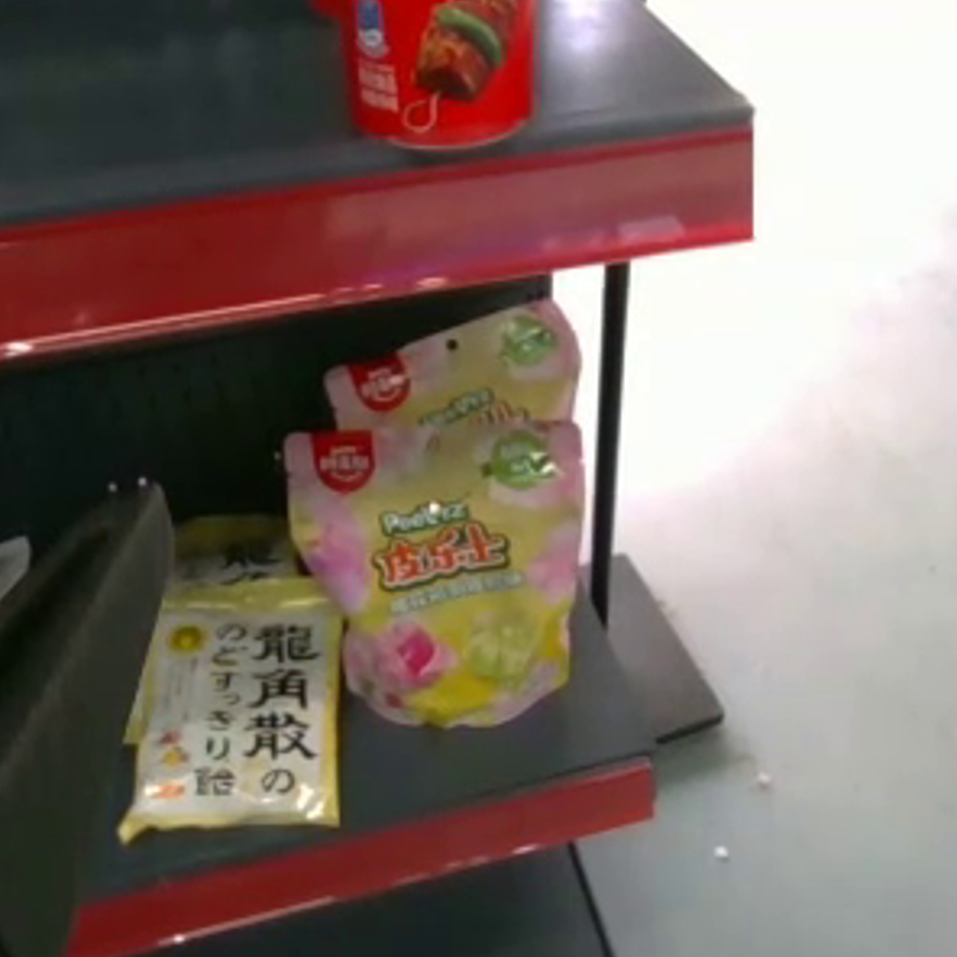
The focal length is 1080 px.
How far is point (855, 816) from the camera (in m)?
1.345
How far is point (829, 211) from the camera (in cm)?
230.5
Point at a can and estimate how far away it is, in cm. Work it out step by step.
Pixel: (441, 30)
Edges: (347, 63), (531, 63)
Size in pixels = 531 − 347 = 184 px
Actual size ≈ 6.0 cm
Depth = focal length × actual size / size in pixels = 1080 × 6.0 / 184 = 35.2 cm
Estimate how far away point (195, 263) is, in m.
0.348
